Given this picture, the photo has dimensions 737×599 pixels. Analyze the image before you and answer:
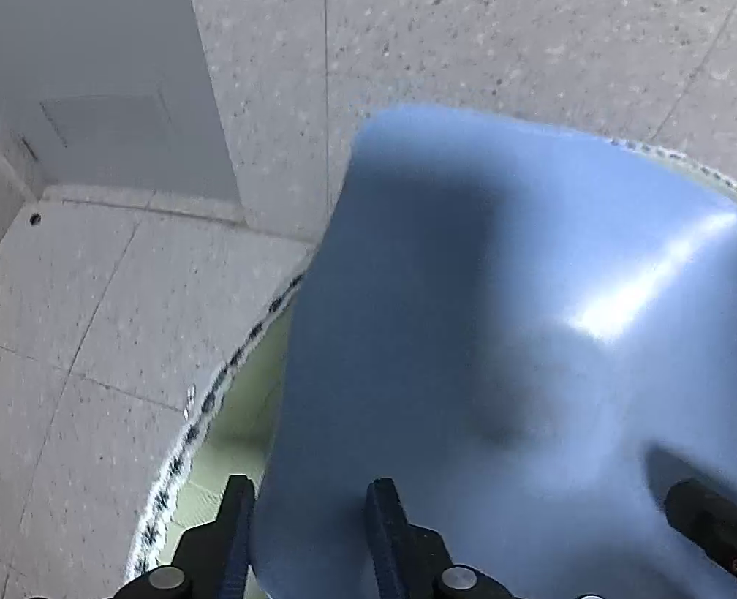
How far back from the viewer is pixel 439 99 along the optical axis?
661 millimetres

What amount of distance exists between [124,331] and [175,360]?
0.190 m

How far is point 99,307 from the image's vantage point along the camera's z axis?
1175 millimetres

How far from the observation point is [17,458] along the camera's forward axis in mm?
948

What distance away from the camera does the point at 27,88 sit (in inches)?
32.17

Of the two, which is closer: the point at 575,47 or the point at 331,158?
the point at 575,47

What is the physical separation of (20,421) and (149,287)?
1.868 ft

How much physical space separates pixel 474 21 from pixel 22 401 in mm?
1420

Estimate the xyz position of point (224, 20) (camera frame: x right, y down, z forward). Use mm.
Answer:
(-201, -445, 588)

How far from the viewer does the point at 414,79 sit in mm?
639

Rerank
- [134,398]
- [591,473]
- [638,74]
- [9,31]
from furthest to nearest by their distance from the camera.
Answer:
[134,398], [9,31], [638,74], [591,473]

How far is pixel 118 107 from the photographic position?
889mm

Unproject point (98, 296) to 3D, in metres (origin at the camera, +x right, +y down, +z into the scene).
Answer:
(-0.800, -0.032, 1.189)

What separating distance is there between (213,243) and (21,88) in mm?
741

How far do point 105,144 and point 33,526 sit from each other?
3.545 ft

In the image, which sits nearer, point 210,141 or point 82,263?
point 210,141

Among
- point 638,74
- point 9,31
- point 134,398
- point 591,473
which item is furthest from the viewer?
point 134,398

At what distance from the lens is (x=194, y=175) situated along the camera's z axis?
1.112m

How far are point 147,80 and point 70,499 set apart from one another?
1066mm

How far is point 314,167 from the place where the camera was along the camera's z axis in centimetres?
89.4

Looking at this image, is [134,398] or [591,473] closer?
[591,473]

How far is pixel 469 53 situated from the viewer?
574mm

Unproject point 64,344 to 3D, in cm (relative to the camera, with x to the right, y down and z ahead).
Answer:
(-88.2, 10.4, 111.1)
